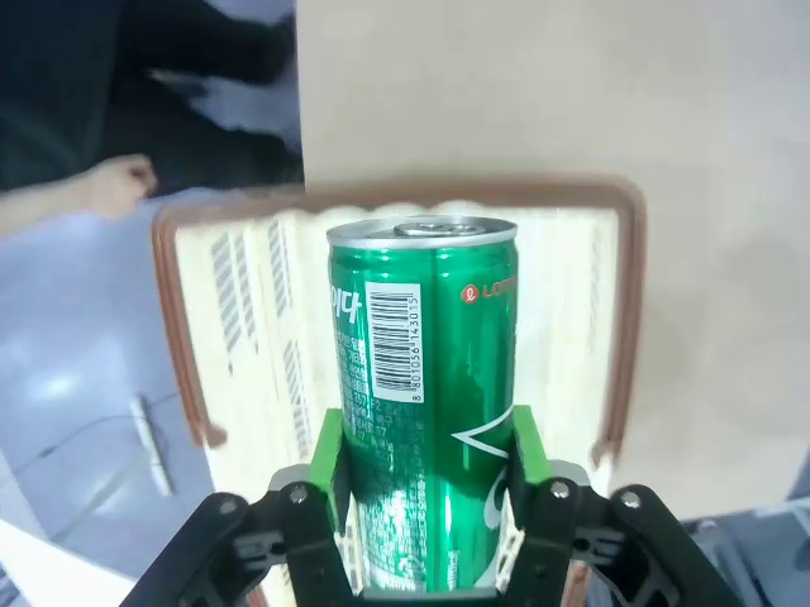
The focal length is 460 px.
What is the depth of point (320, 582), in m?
0.075
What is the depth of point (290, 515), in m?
0.094
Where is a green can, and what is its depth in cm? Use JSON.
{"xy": [423, 285], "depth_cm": 10.2}
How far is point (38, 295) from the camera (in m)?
1.438
